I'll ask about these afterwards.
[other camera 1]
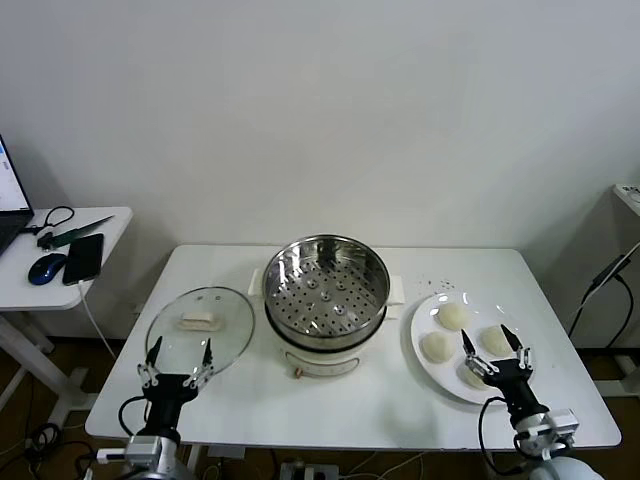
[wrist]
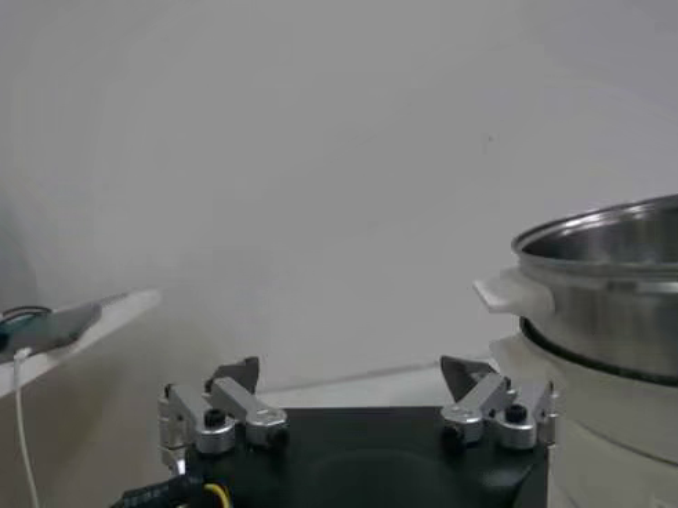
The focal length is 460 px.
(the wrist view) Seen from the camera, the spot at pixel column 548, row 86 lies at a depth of 64.3 cm.
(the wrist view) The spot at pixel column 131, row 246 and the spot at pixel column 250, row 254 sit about 20.4 cm from each other.
